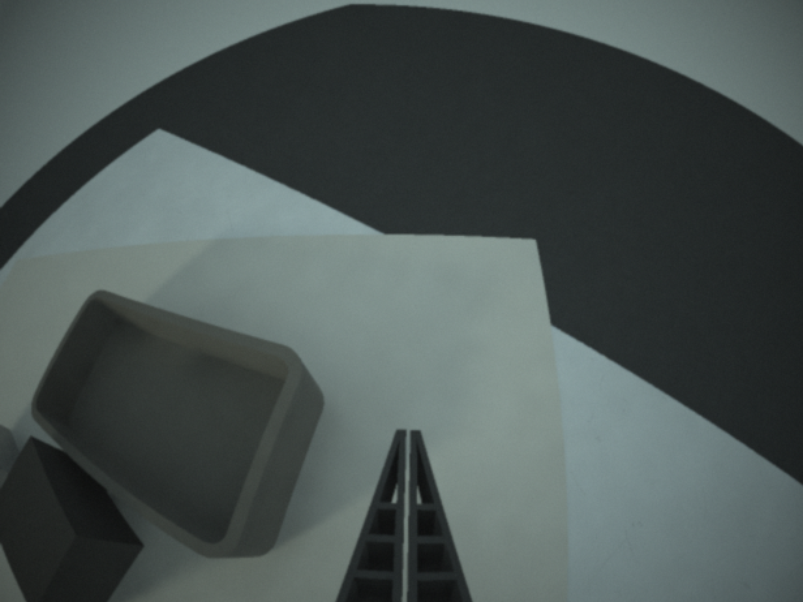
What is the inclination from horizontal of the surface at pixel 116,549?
89 degrees
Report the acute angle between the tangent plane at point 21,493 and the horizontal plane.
0 degrees
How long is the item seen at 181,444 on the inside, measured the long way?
15.6 cm
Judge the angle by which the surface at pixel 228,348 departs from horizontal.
90 degrees
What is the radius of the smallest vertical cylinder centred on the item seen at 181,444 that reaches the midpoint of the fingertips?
13.4 cm
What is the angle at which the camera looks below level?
54 degrees
